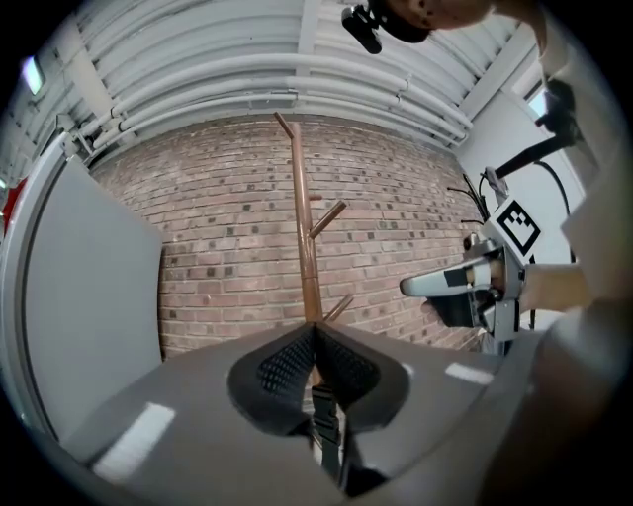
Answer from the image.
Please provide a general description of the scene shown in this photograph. The wide-angle view shows a brown wooden post with several angled pegs standing in front of a brick wall, beneath a white ceiling with exposed pipes. Dark gripper fingers are at the lower centre, and a person's arm and another gripper-like device bearing a black-and-white square marker are on the right. A plain grey panel stands on the left.
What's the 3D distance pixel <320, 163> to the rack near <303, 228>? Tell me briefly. About 682 mm apart.
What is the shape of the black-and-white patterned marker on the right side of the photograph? Square
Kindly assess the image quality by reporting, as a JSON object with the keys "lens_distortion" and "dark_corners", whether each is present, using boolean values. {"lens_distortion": true, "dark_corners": true}
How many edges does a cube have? Twelve edges
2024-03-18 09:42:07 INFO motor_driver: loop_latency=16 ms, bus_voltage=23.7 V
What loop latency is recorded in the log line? 16 ms
